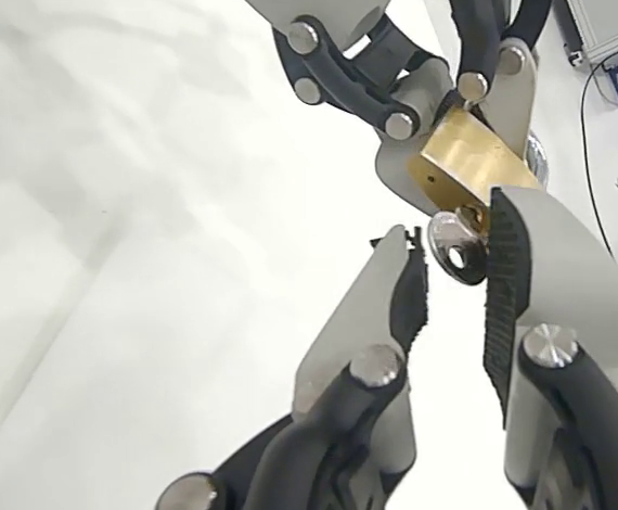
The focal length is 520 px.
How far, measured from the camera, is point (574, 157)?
2.334 m

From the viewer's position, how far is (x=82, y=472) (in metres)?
0.221

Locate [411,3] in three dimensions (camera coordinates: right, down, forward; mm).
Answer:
(93, -231, 454)

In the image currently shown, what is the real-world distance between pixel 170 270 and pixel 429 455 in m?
0.199

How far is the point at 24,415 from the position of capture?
216 millimetres

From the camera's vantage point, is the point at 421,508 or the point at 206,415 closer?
the point at 206,415

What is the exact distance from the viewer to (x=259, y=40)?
1.099 ft

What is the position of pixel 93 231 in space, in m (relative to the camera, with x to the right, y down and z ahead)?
(-0.092, -0.010, 0.249)

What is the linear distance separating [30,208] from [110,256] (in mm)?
36

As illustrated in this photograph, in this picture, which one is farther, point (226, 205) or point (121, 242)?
point (226, 205)

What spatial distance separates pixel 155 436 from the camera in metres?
0.239

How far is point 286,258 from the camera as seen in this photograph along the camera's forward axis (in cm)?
30.4

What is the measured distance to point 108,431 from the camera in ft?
0.756

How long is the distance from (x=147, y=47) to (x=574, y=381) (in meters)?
0.278

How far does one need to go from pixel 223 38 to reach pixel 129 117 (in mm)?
86

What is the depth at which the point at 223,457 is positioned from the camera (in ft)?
0.827

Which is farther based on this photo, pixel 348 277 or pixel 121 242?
pixel 348 277

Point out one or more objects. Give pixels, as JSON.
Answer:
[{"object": "key", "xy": [453, 246]}]
